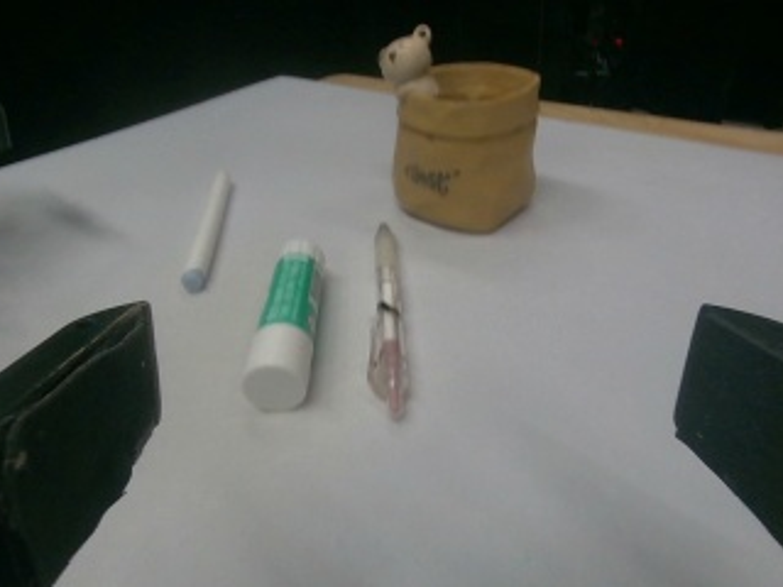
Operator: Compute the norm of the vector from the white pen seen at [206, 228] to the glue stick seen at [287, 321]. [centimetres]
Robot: Around 13.9 centimetres, point to point.
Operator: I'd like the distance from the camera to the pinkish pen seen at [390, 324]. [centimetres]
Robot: Maybe 24.5 centimetres.
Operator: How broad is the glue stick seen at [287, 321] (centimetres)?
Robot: Just about 2.3 centimetres.
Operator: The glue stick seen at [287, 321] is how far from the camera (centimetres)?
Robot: Depth: 22.0 centimetres.
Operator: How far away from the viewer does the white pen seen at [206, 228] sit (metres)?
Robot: It's 0.331 metres away.
